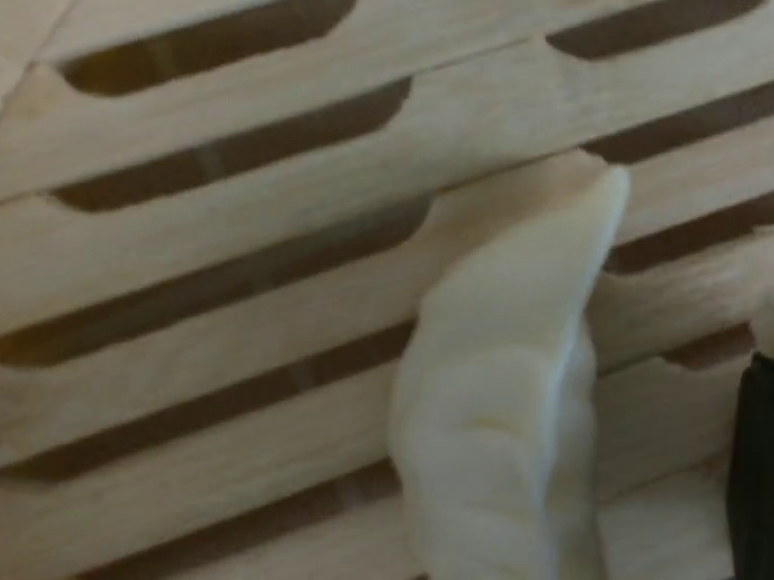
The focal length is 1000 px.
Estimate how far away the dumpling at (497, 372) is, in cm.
11.4
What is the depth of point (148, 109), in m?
0.120
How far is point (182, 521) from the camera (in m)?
0.118
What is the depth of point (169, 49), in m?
0.123
